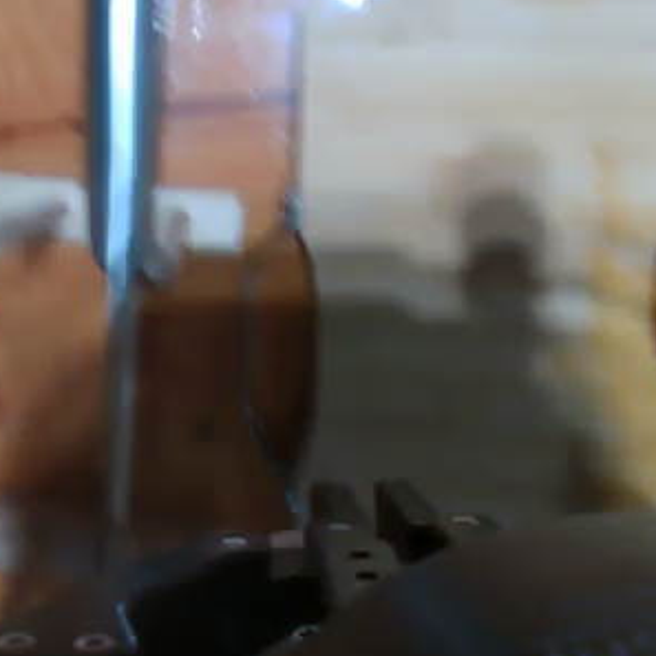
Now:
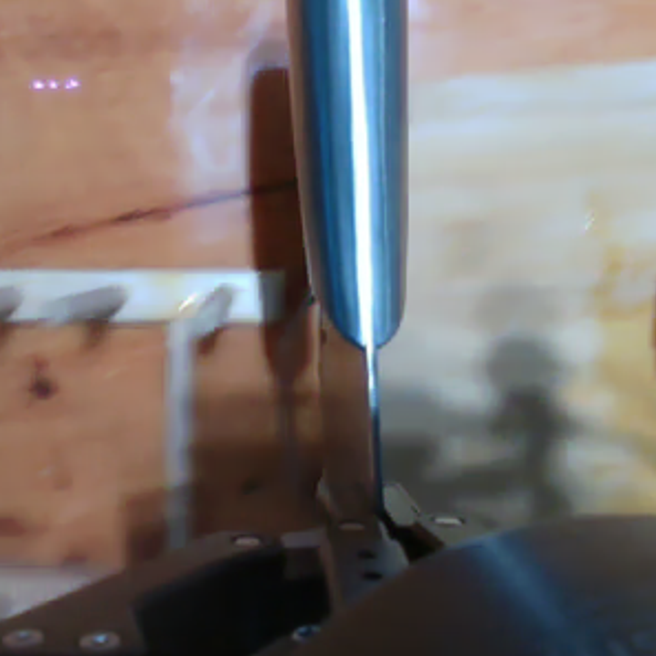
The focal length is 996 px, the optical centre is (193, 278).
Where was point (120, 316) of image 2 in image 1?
[64, 233]
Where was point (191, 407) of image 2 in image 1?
[139, 340]
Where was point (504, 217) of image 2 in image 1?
[501, 159]
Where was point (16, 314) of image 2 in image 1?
out of view
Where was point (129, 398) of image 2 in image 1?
[67, 323]
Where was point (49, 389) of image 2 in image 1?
out of view
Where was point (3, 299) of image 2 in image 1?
out of view
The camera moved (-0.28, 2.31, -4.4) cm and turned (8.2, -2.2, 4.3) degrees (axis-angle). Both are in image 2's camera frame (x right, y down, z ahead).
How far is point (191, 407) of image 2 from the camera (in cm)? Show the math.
Same point in image 1: (139, 340)
Lens distortion: small
Corrected for the turn = (139, 340) rotated by (-8.2, 2.2, -4.3) degrees = (187, 488)
Parallax in y = 488 - 407 = 81 px
Pixels from centre = 488 - 278 = 210 px
Depth = (focal length * move down - pixels from centre * move ahead) / parallax = (996 * 2.31 - 210 * (-4.4)) / 81 = (2300.76 - (-924)) / 81 = 3224.76 / 81 = 39.8 cm
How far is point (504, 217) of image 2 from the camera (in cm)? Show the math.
Same point in image 1: (501, 159)
Lens distortion: small
Corrected for the turn = (501, 159) rotated by (-8.2, 2.2, -4.3) degrees = (536, 277)
Parallax in y = 277 - 217 = 60 px
Pixels from centre = 277 - 278 = -1 px
Depth = (focal length * move down - pixels from centre * move ahead) / parallax = (996 * 2.31 - (-1) * (-4.4)) / 60 = (2300.76 - 4.4) / 60 = 2296.36 / 60 = 38.3 cm
